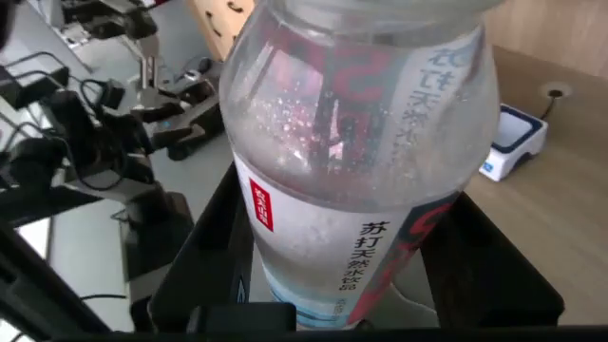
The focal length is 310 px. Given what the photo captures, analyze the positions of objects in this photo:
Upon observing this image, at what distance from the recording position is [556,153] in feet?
1.957

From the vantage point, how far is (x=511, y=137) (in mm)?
552

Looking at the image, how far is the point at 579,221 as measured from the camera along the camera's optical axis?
1.622 ft

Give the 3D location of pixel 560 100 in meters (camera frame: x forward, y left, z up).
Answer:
(0.695, -0.585, 0.158)

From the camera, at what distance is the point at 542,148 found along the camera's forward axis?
23.98 inches

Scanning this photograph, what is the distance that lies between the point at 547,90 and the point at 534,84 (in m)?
0.034

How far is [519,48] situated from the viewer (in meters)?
0.738

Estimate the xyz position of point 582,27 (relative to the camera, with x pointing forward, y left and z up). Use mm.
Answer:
(607, -554, 282)

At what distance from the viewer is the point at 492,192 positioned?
22.19 inches

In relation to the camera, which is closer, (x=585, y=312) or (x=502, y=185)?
(x=585, y=312)

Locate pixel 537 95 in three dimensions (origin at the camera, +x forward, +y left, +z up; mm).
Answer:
(720, -552, 175)

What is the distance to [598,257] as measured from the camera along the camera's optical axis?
45.3 cm

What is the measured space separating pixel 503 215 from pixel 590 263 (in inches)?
4.94

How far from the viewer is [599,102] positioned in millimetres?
639

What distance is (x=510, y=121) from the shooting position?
0.575m

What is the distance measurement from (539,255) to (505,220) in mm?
69

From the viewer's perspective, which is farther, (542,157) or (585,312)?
(542,157)

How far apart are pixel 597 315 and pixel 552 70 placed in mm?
536

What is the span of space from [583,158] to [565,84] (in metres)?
0.206

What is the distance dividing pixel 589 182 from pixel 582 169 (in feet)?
0.109
